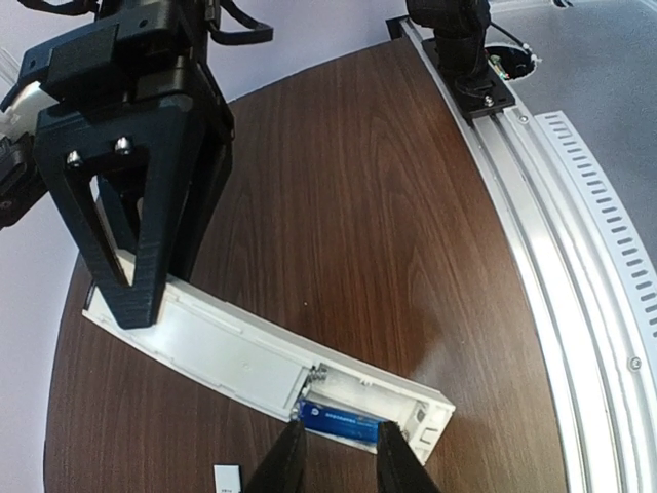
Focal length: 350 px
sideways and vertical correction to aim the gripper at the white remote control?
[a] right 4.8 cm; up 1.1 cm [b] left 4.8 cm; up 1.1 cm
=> [b]
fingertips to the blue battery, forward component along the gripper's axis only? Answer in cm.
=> 1.6 cm.
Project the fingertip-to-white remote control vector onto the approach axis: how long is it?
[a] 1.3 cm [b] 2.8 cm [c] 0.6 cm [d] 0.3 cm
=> [b]
